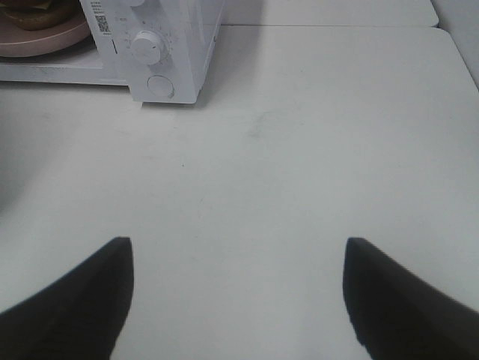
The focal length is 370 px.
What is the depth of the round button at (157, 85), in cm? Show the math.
True size ≈ 3.6 cm
Opposite edges: (147, 85), (173, 87)
Size in pixels = √((173 − 147)² + (87 − 85)²) = 26 px
Depth = focal length × true size / size in pixels = 370 × 3.6 / 26 = 51.2 cm
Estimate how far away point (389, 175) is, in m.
0.446
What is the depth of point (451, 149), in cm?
47.0
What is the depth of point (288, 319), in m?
0.338
